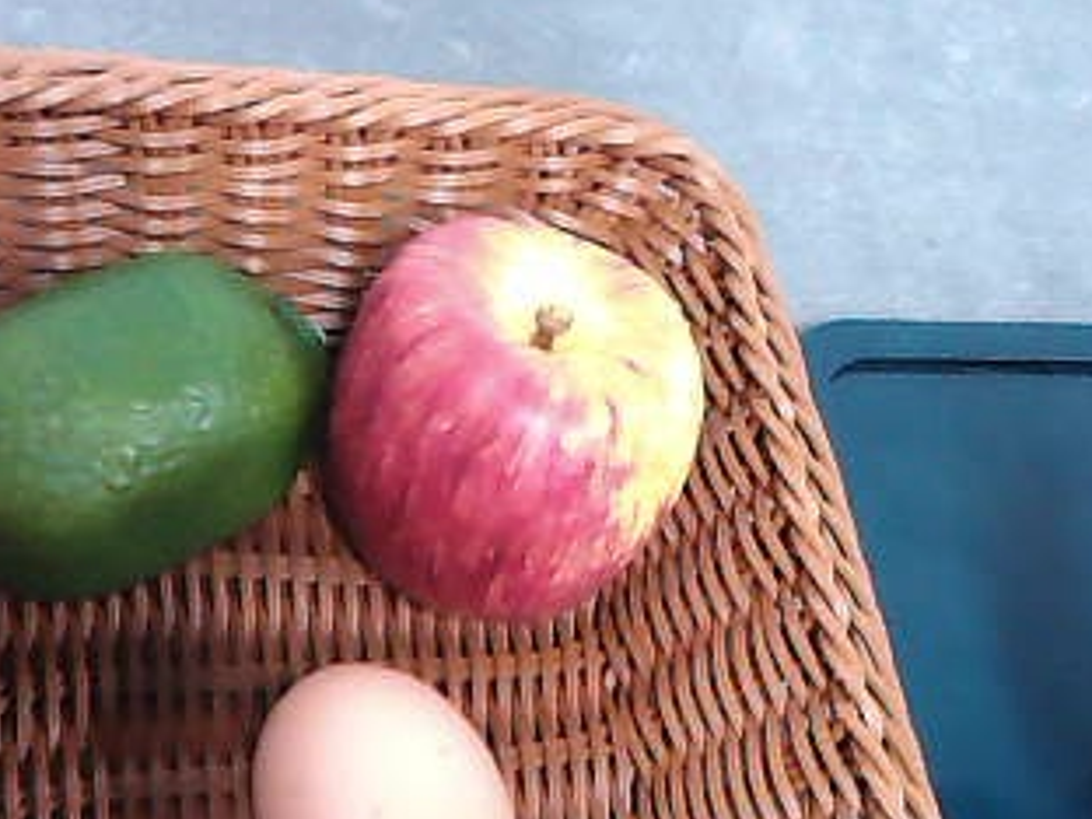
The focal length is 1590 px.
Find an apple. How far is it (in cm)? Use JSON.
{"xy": [516, 411], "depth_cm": 27.8}
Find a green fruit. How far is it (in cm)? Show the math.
Pixel: (110, 421)
Opposite edges: (43, 290), (179, 562)
Apparent span = sqrt((179 - 43)**2 + (562 - 290)**2) = 304 px
Physical span ~ 5.3 cm
Depth = focal length * physical span / apparent span = 1590 * 5.3 / 304 = 27.7 cm
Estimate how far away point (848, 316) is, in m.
0.420
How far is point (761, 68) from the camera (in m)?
0.453
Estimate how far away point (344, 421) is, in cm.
29.6
